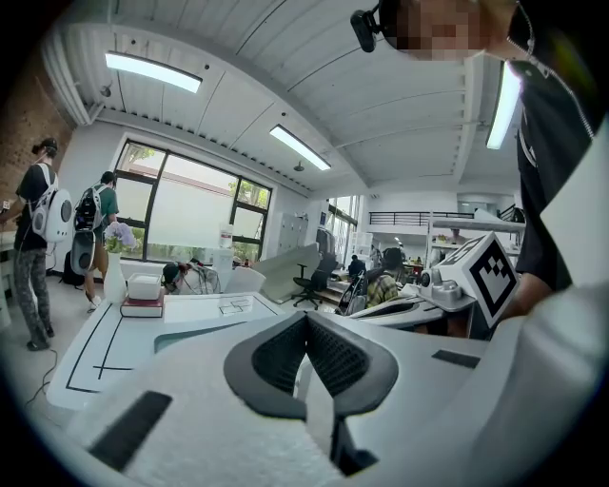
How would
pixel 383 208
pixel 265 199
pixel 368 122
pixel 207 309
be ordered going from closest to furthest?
1. pixel 207 309
2. pixel 368 122
3. pixel 265 199
4. pixel 383 208

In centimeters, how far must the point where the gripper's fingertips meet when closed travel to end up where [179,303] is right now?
73.6

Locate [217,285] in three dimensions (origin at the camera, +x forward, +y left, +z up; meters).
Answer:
(1.932, 1.312, -0.659)

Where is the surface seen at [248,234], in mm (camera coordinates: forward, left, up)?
(3593, 1444, 204)

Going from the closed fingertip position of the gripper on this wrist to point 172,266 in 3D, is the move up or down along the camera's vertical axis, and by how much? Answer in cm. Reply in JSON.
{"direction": "down", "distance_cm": 22.6}

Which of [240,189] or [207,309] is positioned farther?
[240,189]

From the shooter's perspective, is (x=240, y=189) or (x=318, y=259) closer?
(x=240, y=189)

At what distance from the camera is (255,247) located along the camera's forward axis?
147.93 inches

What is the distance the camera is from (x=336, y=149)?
2.081m

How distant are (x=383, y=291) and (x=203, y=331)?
1321 millimetres

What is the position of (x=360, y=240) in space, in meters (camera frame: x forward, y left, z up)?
(6.322, -2.546, 0.098)

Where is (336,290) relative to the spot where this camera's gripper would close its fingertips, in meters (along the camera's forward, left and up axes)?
(3.128, -0.741, -1.084)

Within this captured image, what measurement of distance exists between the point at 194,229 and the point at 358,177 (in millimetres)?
3628

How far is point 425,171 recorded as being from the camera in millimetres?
2228

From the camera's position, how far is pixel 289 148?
8.242 ft

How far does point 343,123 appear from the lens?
1.683 m

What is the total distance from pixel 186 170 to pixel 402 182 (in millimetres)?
4725

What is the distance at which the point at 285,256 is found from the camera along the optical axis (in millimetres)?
3255

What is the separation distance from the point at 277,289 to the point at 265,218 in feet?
6.592

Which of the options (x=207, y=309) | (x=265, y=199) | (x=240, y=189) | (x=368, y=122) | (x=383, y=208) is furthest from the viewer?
(x=383, y=208)

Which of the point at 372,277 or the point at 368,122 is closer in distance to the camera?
the point at 372,277

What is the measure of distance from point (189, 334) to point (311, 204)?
4556mm

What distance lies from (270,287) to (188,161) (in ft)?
10.539

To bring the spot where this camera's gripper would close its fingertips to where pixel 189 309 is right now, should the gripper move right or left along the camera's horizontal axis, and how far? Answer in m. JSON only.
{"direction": "left", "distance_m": 0.504}

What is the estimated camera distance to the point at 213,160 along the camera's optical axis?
8.178ft

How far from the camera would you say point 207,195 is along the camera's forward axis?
9.069ft

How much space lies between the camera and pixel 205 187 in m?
2.699
